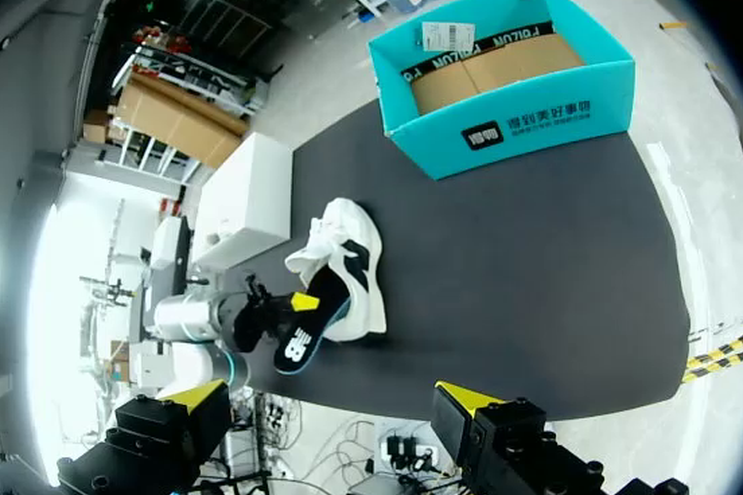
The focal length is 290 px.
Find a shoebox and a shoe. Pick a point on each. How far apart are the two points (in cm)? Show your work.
Shoebox: pixel (506, 70), depth ≈ 35.3 cm
Shoe: pixel (345, 241), depth ≈ 49.9 cm
Offset across the image ≈ 46.2 cm
Depth offset = 49.9 − 35.3 = 14.6 cm
Straight-line distance = √(offset across the image² + depth offset²) = √(46.2² + 14.6²) = 48.5 cm
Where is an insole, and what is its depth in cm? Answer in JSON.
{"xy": [314, 322], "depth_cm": 46.0}
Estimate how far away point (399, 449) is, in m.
1.06
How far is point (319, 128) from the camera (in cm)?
213.5
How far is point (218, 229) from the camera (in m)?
0.87
